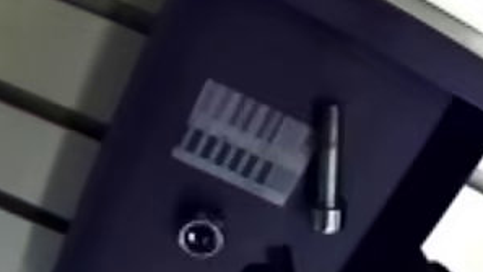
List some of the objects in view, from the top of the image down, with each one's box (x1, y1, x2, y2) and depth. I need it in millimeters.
silver metal bolt: [312, 103, 343, 235]; 239 mm
silver metal nut: [177, 217, 224, 259]; 257 mm

